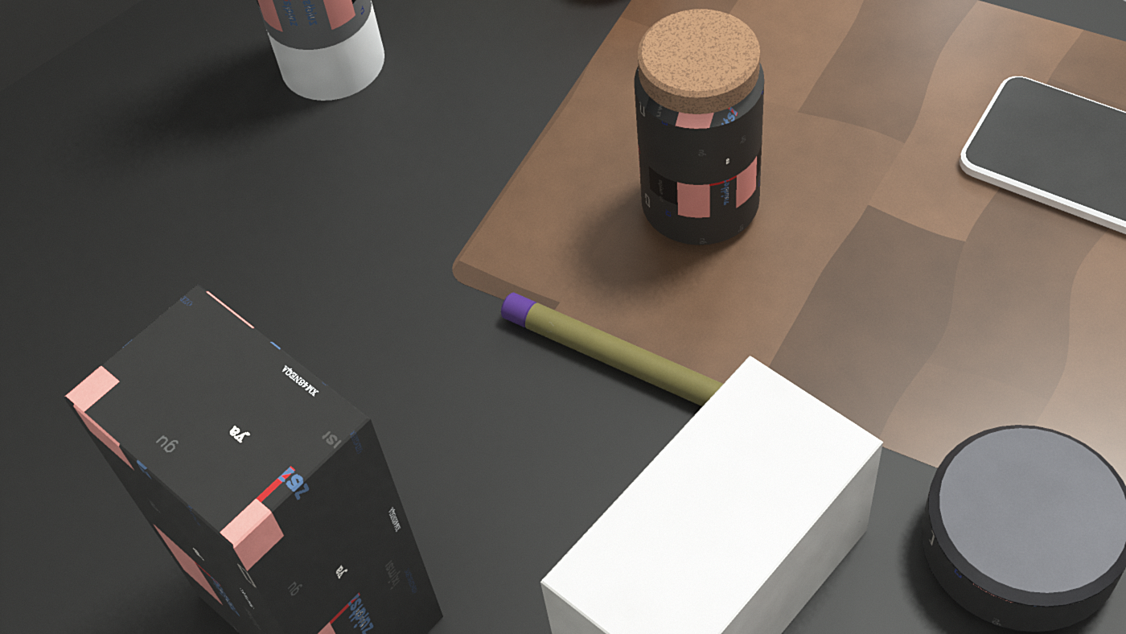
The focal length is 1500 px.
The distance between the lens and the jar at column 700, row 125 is 685 millimeters.
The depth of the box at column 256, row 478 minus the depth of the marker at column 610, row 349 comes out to -208 millimeters.
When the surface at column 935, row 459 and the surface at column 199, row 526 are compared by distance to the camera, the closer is the surface at column 199, row 526.
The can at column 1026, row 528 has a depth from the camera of 624 millimeters.
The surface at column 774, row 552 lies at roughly 578 millimeters from the camera.
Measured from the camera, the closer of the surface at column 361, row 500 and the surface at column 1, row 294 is the surface at column 361, row 500.
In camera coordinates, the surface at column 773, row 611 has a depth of 609 millimeters.
